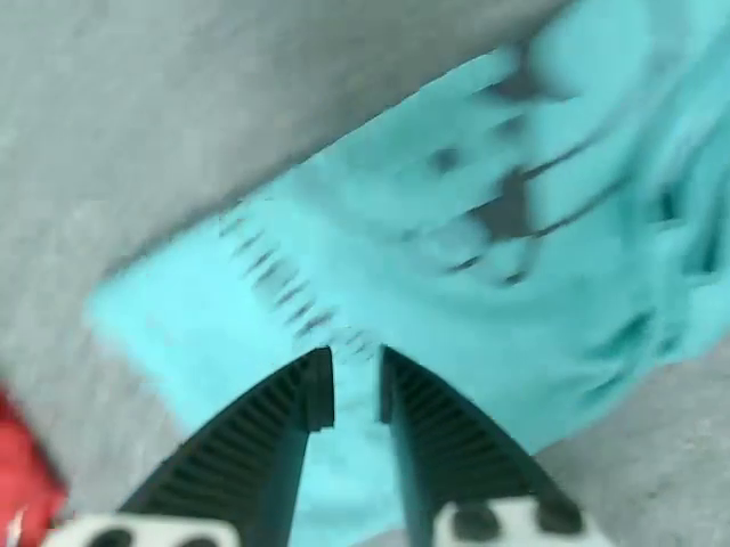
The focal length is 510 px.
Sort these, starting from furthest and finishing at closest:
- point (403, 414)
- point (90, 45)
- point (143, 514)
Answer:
point (90, 45) → point (403, 414) → point (143, 514)

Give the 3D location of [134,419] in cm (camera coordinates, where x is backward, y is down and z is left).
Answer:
(-22.0, 6.2, 9.8)

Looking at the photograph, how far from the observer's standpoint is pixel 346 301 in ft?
0.670

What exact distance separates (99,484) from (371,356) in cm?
13.5

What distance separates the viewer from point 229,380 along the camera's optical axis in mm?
214

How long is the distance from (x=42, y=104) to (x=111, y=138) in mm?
28

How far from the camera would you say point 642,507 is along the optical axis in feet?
0.735

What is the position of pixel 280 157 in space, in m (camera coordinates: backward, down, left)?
(-0.192, -0.044, 0.031)

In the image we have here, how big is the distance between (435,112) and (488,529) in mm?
147

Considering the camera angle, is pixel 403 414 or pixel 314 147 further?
pixel 314 147

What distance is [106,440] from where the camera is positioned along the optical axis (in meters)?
0.223

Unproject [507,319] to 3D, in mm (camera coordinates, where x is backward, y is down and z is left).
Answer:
(-204, 18, -57)

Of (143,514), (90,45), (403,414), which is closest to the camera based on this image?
(143,514)

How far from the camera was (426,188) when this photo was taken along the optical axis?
0.193 m

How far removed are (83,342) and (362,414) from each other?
0.118 metres

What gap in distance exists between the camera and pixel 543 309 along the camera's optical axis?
0.665ft

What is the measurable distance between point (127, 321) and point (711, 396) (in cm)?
23.9

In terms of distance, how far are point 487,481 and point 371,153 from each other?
13.3 cm

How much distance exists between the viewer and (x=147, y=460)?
0.225 metres

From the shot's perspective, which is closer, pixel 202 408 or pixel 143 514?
pixel 143 514

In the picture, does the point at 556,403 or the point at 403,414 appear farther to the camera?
the point at 556,403

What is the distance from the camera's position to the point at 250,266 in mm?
202

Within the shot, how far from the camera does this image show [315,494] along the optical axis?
227 mm
